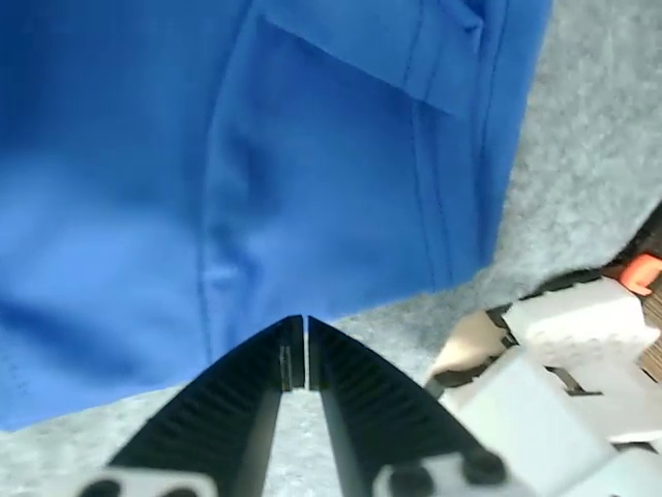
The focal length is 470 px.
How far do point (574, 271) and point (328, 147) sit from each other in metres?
0.134

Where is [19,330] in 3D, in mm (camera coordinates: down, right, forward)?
(25, -96, 145)

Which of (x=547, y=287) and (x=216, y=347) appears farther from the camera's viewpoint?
(x=547, y=287)

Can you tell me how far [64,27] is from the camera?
0.106m

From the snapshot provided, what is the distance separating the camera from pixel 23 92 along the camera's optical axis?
0.111m

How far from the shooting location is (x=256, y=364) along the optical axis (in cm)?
11.0

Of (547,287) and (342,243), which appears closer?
(342,243)

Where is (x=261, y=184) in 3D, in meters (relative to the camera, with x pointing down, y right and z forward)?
(-0.020, -0.020, 0.141)

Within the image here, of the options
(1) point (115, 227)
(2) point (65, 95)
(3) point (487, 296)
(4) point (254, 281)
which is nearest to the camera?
(2) point (65, 95)

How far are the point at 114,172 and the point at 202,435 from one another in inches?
3.01

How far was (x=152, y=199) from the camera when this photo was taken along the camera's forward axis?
5.27 inches

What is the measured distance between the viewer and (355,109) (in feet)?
0.445

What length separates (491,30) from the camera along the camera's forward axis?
134mm

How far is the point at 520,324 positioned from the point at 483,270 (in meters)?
0.032

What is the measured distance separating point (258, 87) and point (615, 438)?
7.04 inches

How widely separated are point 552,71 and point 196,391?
5.50 inches

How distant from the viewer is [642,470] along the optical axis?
0.134 m

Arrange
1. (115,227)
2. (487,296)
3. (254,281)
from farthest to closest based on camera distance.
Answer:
(487,296) → (254,281) → (115,227)

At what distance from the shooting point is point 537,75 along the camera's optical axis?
14.7cm

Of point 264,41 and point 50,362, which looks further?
point 50,362

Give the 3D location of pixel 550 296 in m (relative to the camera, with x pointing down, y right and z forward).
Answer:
(0.020, 0.097, 0.204)

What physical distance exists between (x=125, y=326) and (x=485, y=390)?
13.5cm

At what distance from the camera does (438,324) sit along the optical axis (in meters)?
0.199
